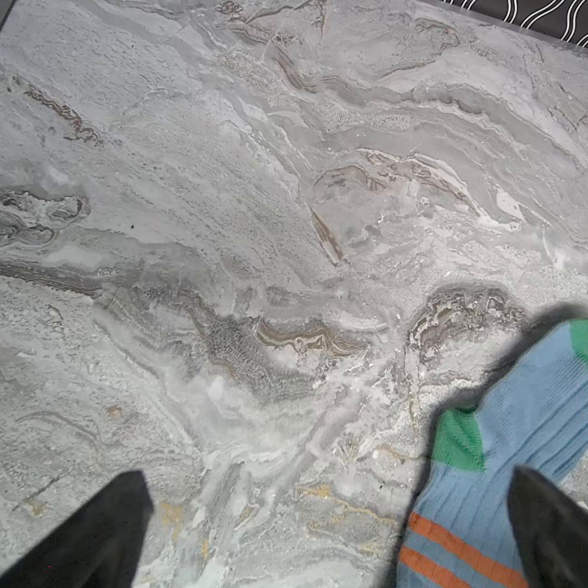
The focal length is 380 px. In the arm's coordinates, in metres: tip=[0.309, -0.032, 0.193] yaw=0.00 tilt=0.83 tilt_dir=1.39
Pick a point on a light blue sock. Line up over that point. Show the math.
Light blue sock: pixel (564, 392)
Spot straight below the gripper: (276, 454)
Gap right in the image ≈ 0.238 m
Gap up in the image ≈ 0.040 m
Image right, in the arm's axes = (cos(yaw), sin(yaw)) = (cos(0.00), sin(0.00)) = (1.000, 0.000)
Image up, in the arm's axes = (-sin(yaw), cos(yaw)) = (0.000, 1.000)
Move = gap right · image right + gap up · image up = 0.238 · (1.000, 0.000) + 0.040 · (0.000, 1.000) = (0.238, 0.040) m
New position = tip + move = (0.309, -0.032) + (0.238, 0.040) = (0.547, 0.008) m
Length of the move = √(0.238² + 0.040²) = 0.241 m
Lined up already (within 0.02 m)? 0.241 ≥ 0.02, so no
